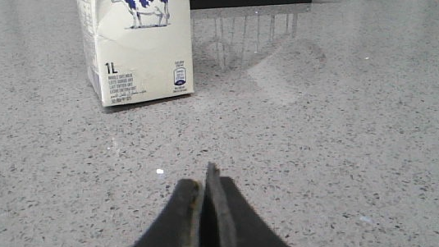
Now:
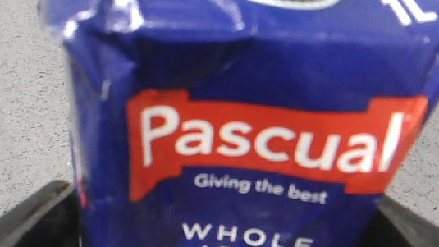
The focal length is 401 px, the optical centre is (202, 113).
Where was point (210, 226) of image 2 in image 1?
out of view
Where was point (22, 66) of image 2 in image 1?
[12, 22]
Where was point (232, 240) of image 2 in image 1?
out of view
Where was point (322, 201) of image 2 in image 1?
out of view
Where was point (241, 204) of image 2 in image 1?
out of view
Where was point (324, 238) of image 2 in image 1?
out of view
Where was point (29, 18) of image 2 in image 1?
[10, 5]
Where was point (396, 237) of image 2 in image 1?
out of view
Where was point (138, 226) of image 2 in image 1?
out of view
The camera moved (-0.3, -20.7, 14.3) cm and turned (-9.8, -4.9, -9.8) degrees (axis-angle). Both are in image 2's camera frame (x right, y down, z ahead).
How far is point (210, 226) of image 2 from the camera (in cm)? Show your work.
Match in image 1: out of view, so can't triangulate
Depth ~ 8.2 cm
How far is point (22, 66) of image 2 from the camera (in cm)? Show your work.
Match in image 1: (12, 22)
Lens distortion: small
With the camera's turn undone = (12, 22) rotated by (9.8, 4.9, 9.8) degrees = (67, -79)
Parallax in y = -79 - 66 = -145 px
Pixels from centre = -79 - 113 = -192 px
Depth = (focal length * move down - pixels from centre * move ahead) / parallax = (401 * (-20.7) - (-192) * 14.3) / (-145) = (-8300.7 - (-2745.6)) / (-145) = -5555.1 / (-145) = 38.3 cm
